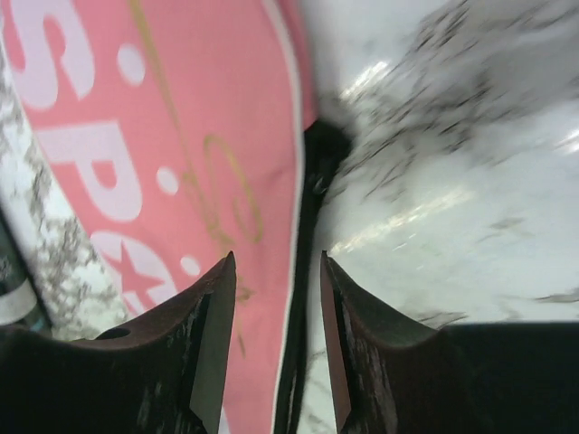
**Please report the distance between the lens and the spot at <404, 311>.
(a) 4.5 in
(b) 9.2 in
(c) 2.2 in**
b

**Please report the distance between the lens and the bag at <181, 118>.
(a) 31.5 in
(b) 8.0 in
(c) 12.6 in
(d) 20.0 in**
b

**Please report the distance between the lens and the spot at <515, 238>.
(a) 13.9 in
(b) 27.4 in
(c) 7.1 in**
c

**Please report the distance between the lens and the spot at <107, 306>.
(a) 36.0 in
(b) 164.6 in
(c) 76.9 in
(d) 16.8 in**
d

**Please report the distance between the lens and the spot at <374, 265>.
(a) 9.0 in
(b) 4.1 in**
a

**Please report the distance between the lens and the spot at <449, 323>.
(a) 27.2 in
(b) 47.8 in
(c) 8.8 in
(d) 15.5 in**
c

